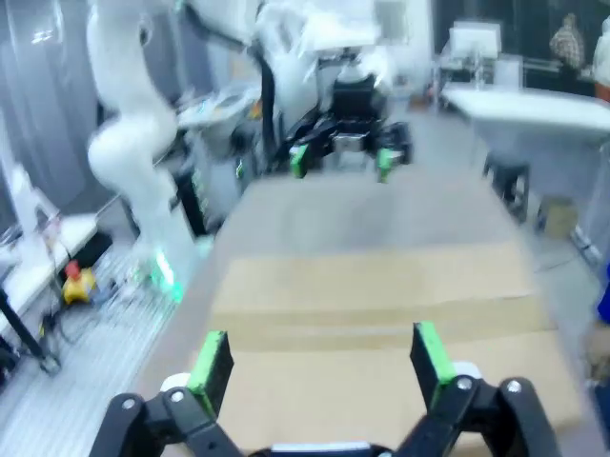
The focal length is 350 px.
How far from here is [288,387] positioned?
265 millimetres

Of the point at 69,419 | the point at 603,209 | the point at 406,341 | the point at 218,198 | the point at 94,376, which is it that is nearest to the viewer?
the point at 406,341

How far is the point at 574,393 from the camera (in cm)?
20.7

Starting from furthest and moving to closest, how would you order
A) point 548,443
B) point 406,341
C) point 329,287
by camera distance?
point 329,287
point 406,341
point 548,443

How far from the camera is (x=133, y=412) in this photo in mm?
88

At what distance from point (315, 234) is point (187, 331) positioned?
0.29 meters

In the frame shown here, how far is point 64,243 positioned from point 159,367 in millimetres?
665

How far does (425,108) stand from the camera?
4.45 meters

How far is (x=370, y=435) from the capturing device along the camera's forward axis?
218 mm

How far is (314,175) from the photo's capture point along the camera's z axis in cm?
87.8

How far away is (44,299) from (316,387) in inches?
35.11

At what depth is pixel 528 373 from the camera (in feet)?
0.76

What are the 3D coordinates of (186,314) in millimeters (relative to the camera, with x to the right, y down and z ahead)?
(-187, 122, 505)

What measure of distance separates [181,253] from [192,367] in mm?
399

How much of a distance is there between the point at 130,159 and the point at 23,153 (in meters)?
2.49

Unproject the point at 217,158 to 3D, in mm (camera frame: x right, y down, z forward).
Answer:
(-612, -536, 2283)

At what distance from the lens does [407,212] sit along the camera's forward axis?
26.20 inches

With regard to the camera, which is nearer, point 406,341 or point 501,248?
point 406,341

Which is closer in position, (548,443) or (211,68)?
(548,443)

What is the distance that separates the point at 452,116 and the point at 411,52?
1440 millimetres

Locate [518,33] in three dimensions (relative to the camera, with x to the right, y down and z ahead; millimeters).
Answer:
(3407, -3270, 4128)

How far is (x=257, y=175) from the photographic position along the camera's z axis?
2.36m

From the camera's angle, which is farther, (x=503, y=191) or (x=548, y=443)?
(x=503, y=191)
